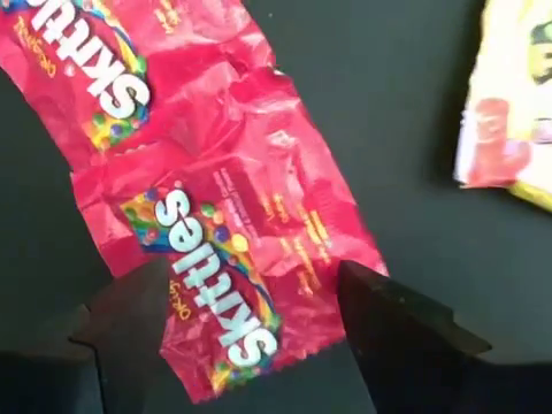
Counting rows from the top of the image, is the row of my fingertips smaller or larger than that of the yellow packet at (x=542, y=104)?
larger

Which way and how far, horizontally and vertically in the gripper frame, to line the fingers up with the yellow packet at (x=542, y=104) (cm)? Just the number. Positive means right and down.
(+7.9, -4.7)

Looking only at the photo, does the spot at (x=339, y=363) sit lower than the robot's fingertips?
yes

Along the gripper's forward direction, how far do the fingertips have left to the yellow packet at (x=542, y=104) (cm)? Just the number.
1.2

